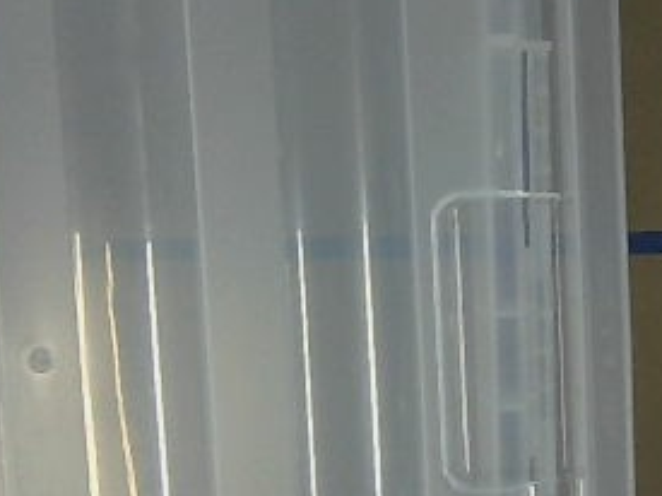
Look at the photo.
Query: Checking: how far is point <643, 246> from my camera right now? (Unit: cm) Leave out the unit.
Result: 48.3
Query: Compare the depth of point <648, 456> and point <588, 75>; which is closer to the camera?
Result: point <588, 75>
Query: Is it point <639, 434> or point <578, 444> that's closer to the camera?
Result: point <578, 444>
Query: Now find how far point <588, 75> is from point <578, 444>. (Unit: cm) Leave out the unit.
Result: 10.7
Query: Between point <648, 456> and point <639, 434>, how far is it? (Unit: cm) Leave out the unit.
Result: 1.1
